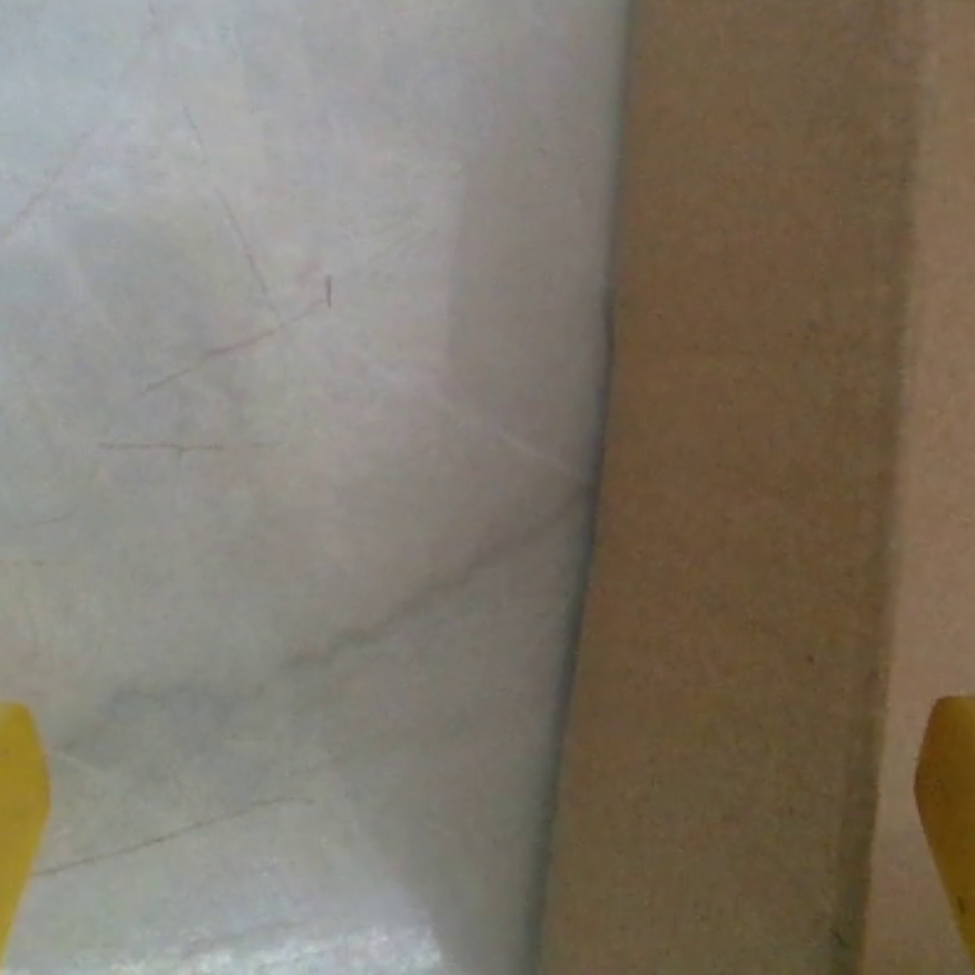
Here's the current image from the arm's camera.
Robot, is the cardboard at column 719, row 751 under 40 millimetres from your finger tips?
Yes

